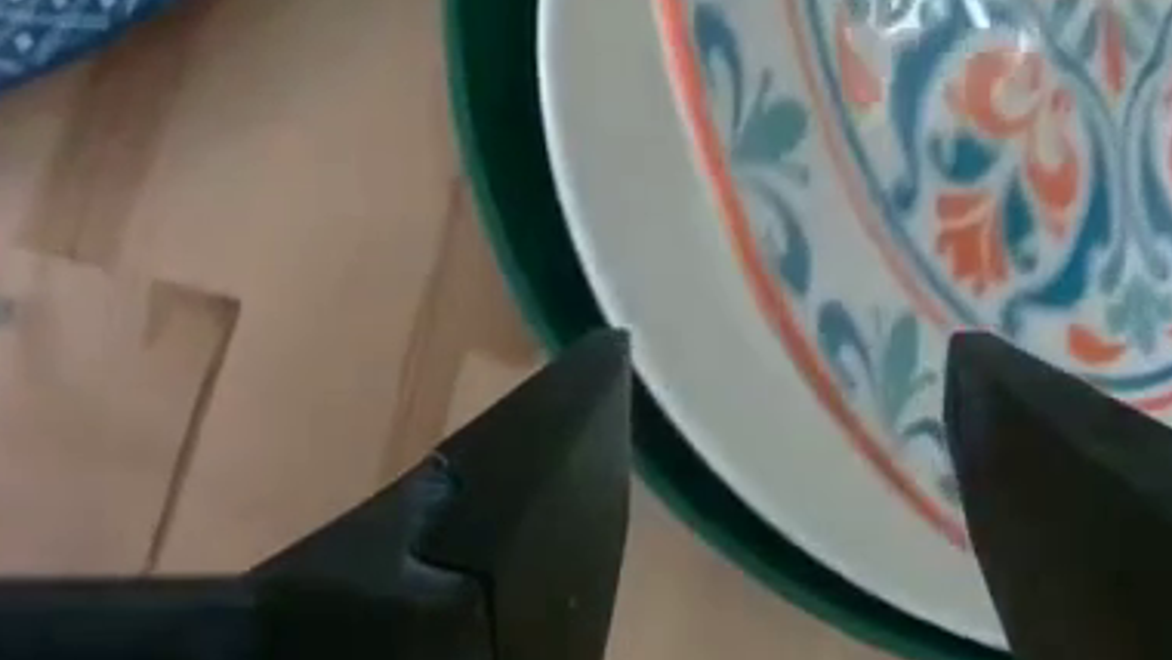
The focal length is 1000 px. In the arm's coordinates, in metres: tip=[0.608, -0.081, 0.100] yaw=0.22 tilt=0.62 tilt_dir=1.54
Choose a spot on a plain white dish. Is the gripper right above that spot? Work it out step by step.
Plain white dish: pixel (630, 300)
Spot straight below the gripper: (713, 397)
Offset right in the picture ~ -0.013 m
Offset up in the picture ~ 0.014 m
Picture right, in the arm's axes = (cos(yaw), sin(yaw)) = (cos(0.22), sin(0.22)) = (0.976, 0.218)
Picture up, in the arm's axes = (-sin(yaw), cos(yaw)) = (-0.218, 0.976)
Move = offset right * picture right + offset up * picture up = -0.013 * (0.976, 0.218) + 0.014 * (-0.218, 0.976) = (-0.016, 0.011) m
Goal = tip + move = (0.608, -0.081) + (-0.016, 0.011) = (0.592, -0.070) m
Distance to move = sqrt((-0.016)**2 + 0.011**2) = 0.019 m
Lined up (within 0.02 m)? 0.019 < 0.02, so yes
